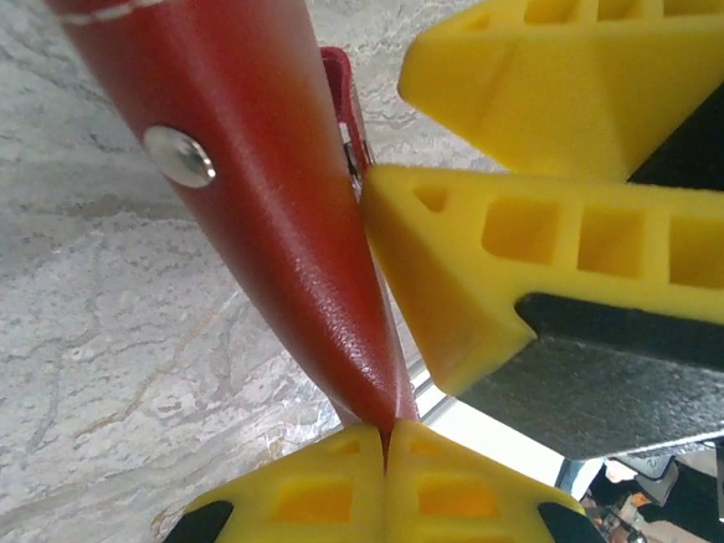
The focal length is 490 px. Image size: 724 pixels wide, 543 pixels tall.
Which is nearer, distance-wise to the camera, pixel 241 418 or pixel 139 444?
pixel 139 444

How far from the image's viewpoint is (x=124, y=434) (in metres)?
0.14

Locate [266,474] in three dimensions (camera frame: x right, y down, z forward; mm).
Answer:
(-14, 29, 71)

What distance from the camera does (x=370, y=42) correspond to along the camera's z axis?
14.5cm

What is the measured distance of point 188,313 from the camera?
0.452 feet

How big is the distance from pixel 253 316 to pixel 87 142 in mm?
72

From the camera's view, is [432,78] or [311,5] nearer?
[432,78]

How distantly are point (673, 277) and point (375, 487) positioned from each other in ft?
0.17

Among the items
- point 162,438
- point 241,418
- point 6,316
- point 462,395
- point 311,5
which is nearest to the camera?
point 462,395

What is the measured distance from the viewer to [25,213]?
0.326 feet

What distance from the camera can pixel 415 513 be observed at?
0.197ft

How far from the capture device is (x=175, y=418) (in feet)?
0.49

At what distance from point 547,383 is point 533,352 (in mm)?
10

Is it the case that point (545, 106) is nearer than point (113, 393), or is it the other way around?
point (545, 106)

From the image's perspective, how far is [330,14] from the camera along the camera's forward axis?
13.1 cm

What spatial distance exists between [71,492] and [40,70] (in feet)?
0.35

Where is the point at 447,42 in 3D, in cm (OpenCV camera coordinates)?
(1.7, -4.4, 9.3)

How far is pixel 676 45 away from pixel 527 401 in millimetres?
66

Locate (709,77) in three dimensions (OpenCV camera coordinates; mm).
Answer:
(62, -34, 84)

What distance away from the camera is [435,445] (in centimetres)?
7.9

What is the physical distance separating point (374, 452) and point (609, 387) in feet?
0.12

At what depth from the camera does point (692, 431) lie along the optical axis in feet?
0.22

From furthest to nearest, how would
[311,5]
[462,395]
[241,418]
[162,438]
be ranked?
[241,418] → [162,438] → [311,5] → [462,395]
